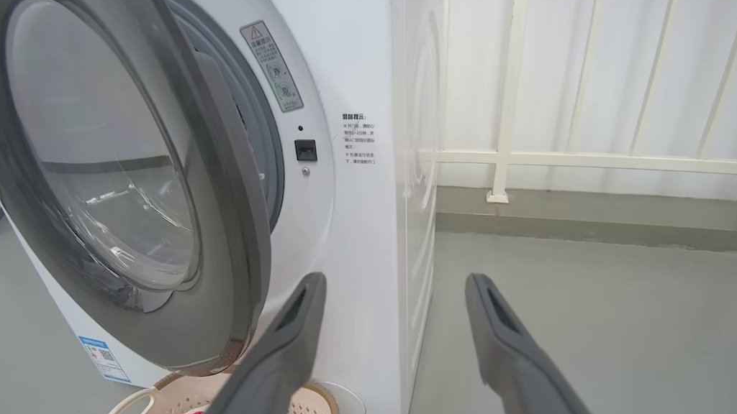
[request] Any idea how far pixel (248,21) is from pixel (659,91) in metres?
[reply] Roughly 1.285 meters.
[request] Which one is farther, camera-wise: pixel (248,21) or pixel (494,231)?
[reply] Pixel (494,231).
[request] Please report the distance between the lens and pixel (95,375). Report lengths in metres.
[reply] Roughly 0.729 meters.
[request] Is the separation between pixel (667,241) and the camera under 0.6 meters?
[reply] No.
